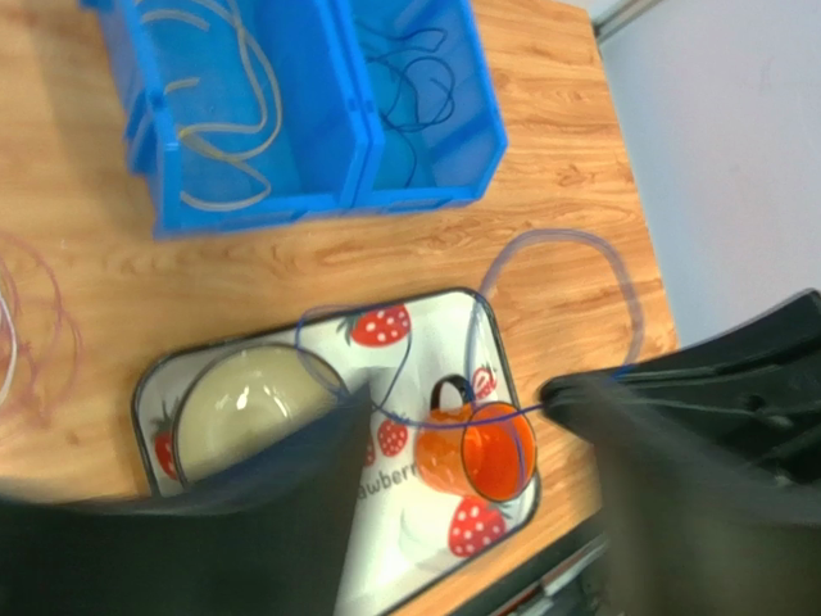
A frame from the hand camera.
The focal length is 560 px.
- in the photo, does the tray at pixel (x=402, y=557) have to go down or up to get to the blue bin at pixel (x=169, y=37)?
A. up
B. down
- A.
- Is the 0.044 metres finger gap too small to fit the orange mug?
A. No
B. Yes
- B.
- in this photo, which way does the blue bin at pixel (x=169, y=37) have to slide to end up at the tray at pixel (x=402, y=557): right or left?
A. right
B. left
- A.
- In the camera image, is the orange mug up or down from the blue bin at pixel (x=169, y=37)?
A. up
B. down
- B.
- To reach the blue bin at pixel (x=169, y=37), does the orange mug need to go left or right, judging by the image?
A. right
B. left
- B.
